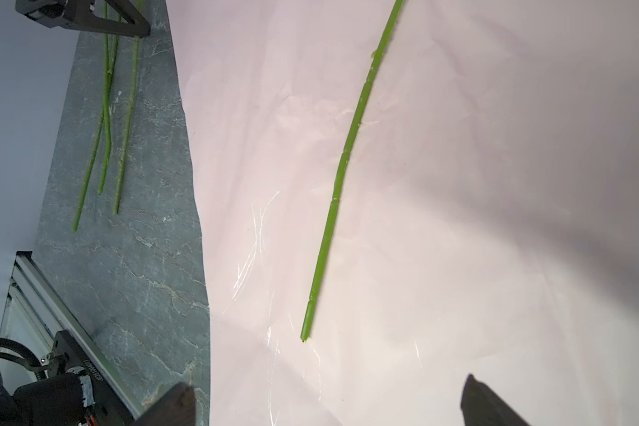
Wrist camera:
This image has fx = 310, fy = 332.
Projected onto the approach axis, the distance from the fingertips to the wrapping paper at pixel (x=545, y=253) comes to 8cm.
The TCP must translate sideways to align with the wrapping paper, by 12cm right.
